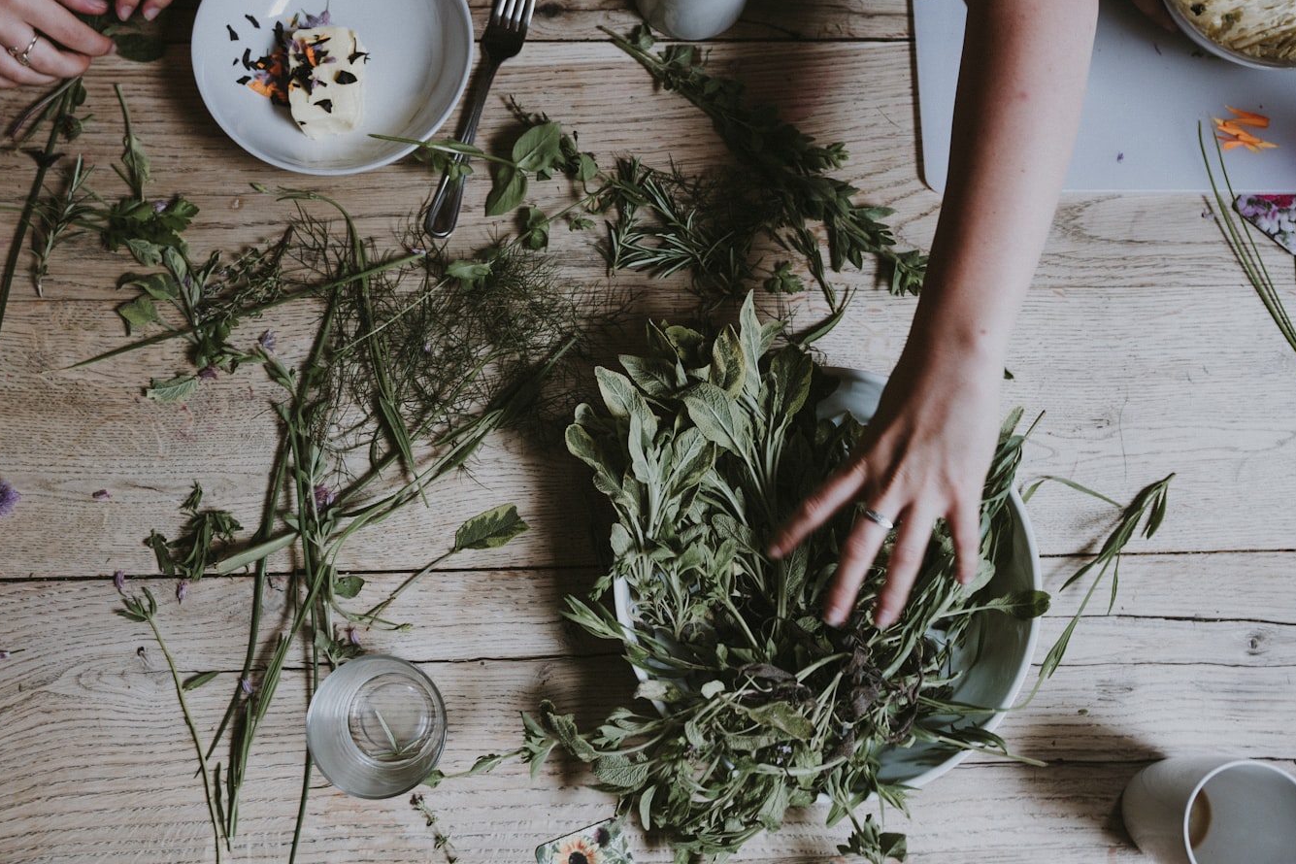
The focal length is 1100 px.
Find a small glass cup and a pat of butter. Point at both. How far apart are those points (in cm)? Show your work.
Small glass cup: pixel (377, 726), depth ≈ 71.4 cm
Pat of butter: pixel (328, 82), depth ≈ 72.0 cm
Difference in the image plane ≈ 42.0 cm
Depth difference = 72.0 − 71.4 = 0.6 cm
Total distance = √(difference in the image plane² + depth difference²) = √(42.0² + 0.6²) = 42.0 cm
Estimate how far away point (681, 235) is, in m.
0.74
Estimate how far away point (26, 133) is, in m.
0.74
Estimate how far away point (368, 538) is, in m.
0.73
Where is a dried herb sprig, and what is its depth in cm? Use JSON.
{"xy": [1279, 311], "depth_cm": 76.1}
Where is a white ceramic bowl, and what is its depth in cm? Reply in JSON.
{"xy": [988, 631], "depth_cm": 67.6}
